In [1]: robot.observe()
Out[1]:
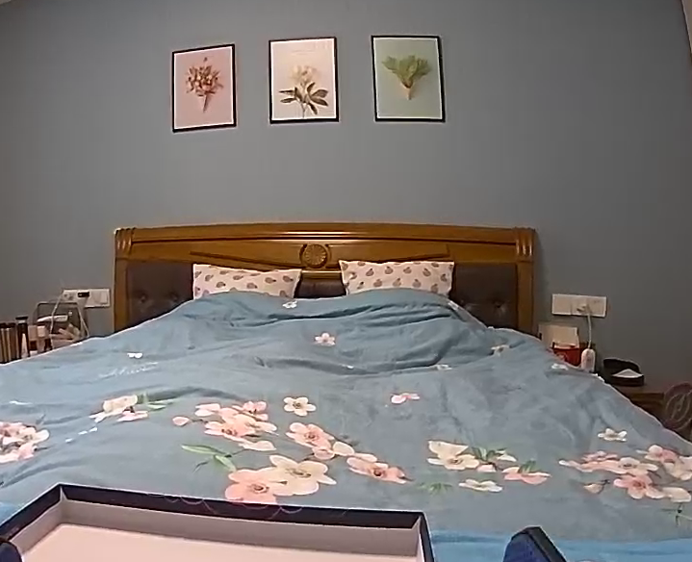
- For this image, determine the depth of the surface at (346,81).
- 2.46 metres, roughly.
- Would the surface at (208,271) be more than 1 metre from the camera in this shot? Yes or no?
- Yes
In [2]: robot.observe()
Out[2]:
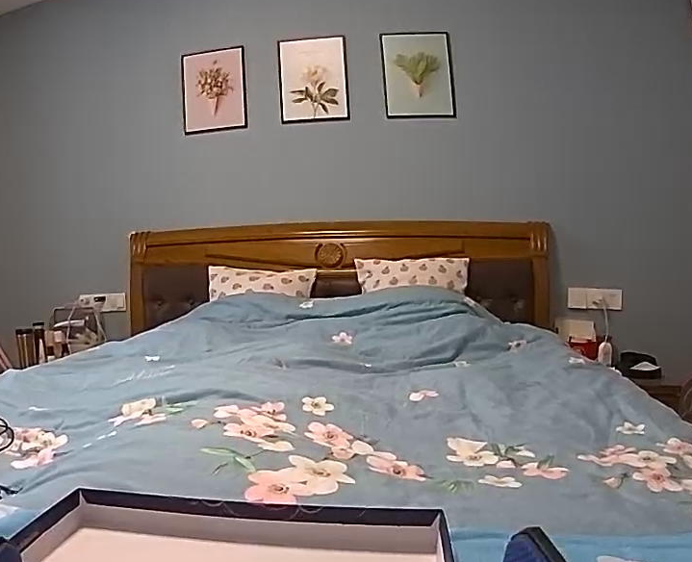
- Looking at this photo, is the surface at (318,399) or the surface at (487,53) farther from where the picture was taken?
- That would be the surface at (487,53).
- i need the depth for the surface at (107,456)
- It's 0.70 metres away.
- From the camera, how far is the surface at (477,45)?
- 2.40 metres from the camera.
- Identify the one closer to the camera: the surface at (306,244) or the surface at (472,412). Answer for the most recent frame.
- The surface at (472,412), I think.
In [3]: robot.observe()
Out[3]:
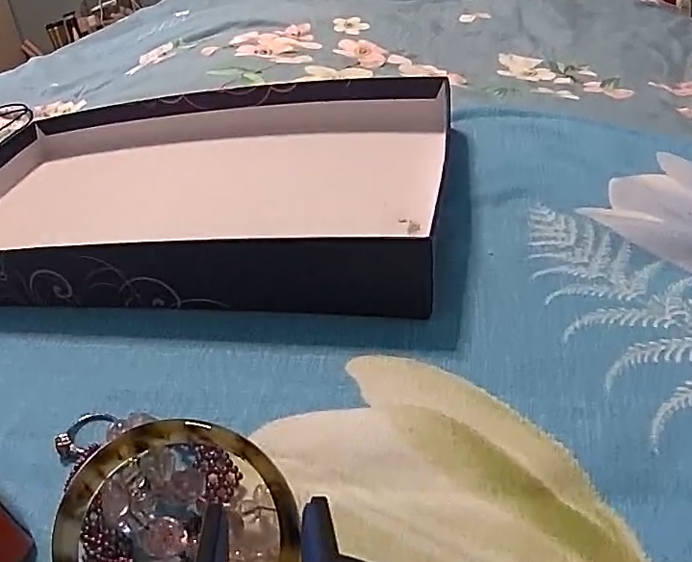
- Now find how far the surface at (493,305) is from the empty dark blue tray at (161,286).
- Roughly 0.12 metres.
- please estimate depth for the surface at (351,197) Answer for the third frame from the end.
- The depth is 2.48 metres.
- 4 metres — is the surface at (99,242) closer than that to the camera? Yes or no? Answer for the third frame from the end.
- Yes
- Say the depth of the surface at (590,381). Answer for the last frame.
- It's 0.17 metres away.
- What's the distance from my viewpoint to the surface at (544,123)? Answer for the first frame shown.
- It's about 2.39 metres away.
